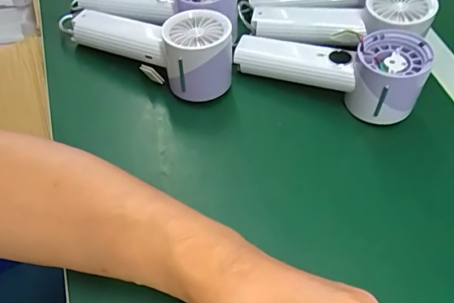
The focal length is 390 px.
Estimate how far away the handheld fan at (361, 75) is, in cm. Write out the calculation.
Opposite edges: (241, 37), (414, 107)
True size ≈ 17.7 cm
Size in pixels = √((414 - 241)² + (107 - 37)²) = 187 px
Distance = focal length × true size / size in pixels = 390 × 17.7 / 187 = 36.9 cm
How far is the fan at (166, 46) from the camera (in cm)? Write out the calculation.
Opposite edges: (59, 29), (231, 27)
True size ≈ 16.8 cm
Size in pixels = √((231 - 59)² + (29 - 27)²) = 172 px
Distance = focal length × true size / size in pixels = 390 × 16.8 / 172 = 38.1 cm
